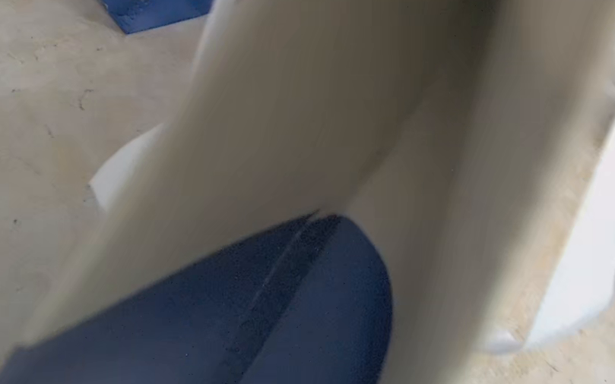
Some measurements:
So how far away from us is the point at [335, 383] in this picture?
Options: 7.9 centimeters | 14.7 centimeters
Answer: 7.9 centimeters
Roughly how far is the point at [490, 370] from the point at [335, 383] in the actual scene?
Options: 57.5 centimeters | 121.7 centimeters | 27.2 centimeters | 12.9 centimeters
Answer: 27.2 centimeters
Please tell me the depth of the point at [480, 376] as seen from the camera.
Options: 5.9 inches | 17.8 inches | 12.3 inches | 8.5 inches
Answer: 12.3 inches
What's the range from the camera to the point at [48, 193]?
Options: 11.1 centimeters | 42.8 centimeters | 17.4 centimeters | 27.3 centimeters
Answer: 27.3 centimeters
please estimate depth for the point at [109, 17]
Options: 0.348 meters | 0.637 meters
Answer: 0.348 meters
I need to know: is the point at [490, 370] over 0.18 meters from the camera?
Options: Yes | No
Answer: Yes
